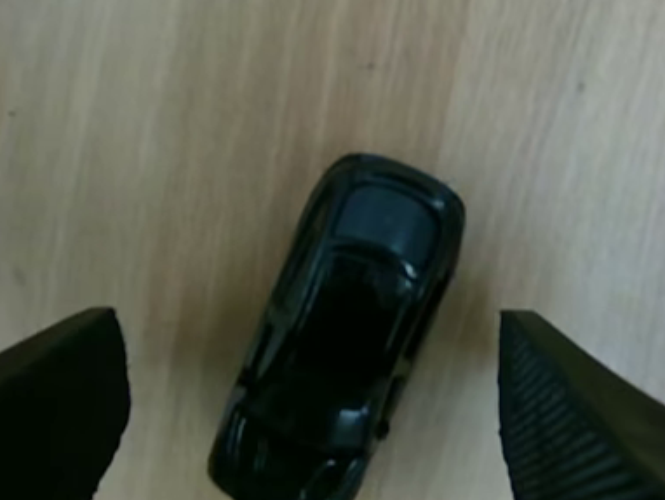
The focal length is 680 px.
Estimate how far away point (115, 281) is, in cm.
13.0
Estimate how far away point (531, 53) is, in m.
0.13
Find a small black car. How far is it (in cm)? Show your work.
Position in the image: (342, 364)
Endpoints: (264, 313), (410, 371)
Apparent span = √((410 − 264)² + (371 − 313)²) = 157 px
Physical span ≈ 2.7 cm
Distance from the camera = focal length × physical span / apparent span = 680 × 2.7 / 157 = 11.7 cm
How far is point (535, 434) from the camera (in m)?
0.10
